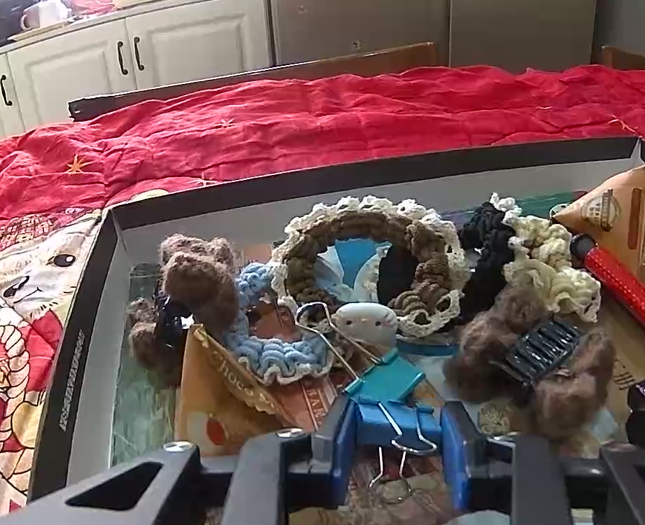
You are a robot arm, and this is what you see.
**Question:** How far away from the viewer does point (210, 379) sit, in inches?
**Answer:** In this image, the depth of point (210, 379) is roughly 5.7 in.

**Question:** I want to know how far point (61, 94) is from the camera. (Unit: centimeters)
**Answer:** The range from the camera to point (61, 94) is 154.8 cm.

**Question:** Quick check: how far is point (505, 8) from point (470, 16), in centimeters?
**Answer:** The distance of point (505, 8) from point (470, 16) is about 10.5 cm.

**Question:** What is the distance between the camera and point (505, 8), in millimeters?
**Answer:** Looking through the camera, point (505, 8) is about 1229 mm away.

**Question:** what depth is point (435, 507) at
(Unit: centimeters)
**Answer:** Point (435, 507) has a depth from the camera of 14.5 cm.

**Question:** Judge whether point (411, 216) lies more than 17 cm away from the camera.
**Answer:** Yes

